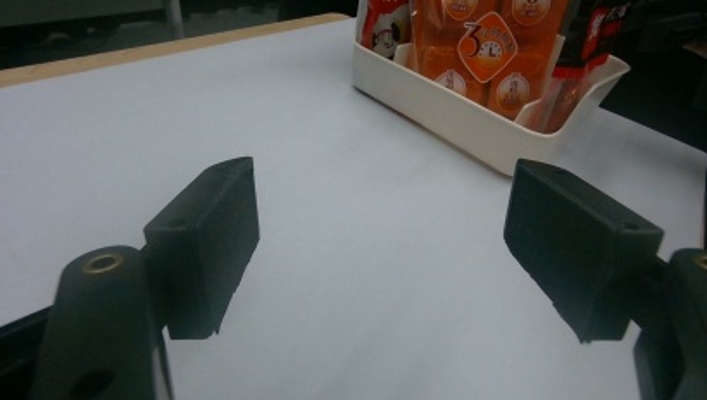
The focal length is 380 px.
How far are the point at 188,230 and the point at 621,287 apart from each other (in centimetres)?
8.6

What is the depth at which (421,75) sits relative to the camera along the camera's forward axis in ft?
1.165

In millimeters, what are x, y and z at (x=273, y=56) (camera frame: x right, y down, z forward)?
(-95, -171, 444)

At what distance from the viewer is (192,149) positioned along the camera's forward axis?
29.1cm

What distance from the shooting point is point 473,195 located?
30.5 centimetres

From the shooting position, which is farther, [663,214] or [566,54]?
[663,214]

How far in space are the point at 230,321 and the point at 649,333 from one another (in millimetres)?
175

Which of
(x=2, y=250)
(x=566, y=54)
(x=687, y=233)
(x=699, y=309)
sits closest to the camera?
(x=699, y=309)

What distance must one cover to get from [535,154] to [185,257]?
0.957 ft

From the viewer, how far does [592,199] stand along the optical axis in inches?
3.23

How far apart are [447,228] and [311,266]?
0.105m

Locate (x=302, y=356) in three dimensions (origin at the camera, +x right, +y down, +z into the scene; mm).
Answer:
(-25, 77, 185)

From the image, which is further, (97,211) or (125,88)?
(125,88)

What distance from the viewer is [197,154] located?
0.287 m

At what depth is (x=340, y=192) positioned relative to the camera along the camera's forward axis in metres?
0.282

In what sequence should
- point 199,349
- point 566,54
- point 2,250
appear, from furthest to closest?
point 566,54 > point 2,250 > point 199,349

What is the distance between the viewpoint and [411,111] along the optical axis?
36.2 centimetres

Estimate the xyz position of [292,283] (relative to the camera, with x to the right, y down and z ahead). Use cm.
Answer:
(-3.5, 4.8, 21.5)

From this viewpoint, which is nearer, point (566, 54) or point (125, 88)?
point (566, 54)

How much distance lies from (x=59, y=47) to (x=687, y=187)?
7.378 feet

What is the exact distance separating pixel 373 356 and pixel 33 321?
0.155m

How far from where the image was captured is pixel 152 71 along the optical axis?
37.0 cm

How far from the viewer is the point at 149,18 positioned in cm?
200.6
